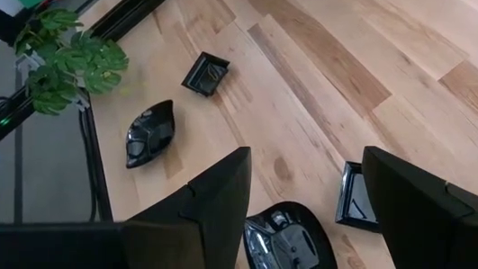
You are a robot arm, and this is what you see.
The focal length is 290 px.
Quick check: if the gripper pushes 7 centimeters straight ahead, do the fingertips go beyond the round plate at (287, 237)? Write 1 for yes and 0 for no. 0
Alignment check: must the square plate at (356, 197) move left or right in the picture to be in line with the fixed gripper? Left
Does pushing the gripper 9 centimeters ahead make its fingertips undershoot the square plate at (356, 197)? Write 1 for yes and 0 for no. 1
